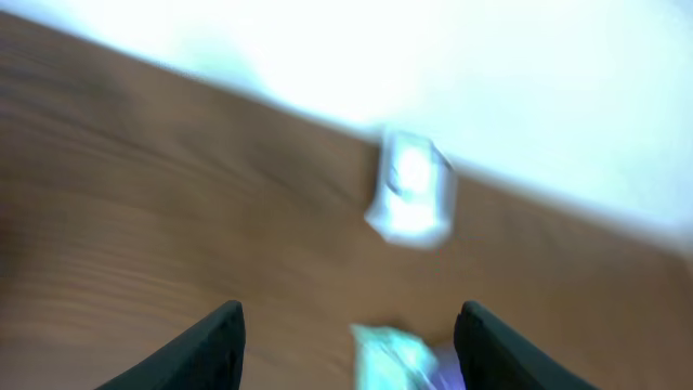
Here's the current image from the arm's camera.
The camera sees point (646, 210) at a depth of 0.729 meters.
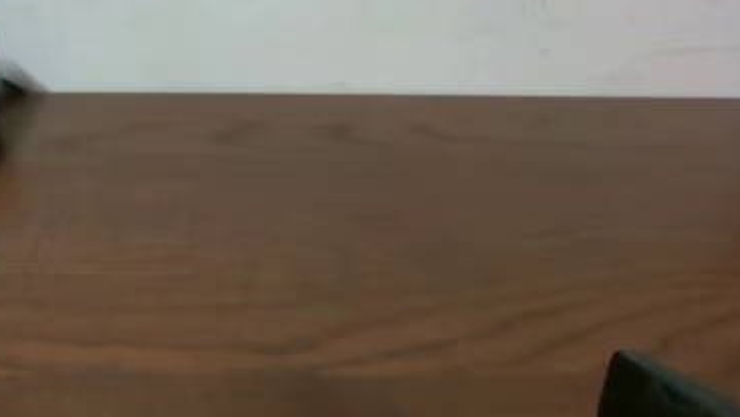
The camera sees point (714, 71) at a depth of 0.641 meters.
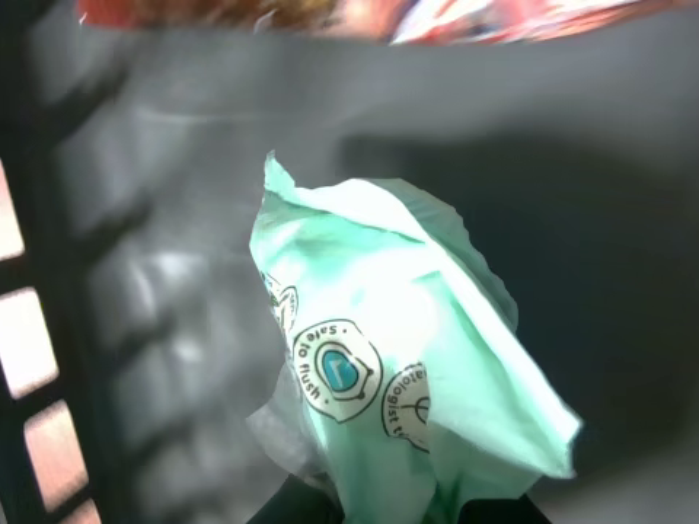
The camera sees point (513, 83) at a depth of 0.107 meters.
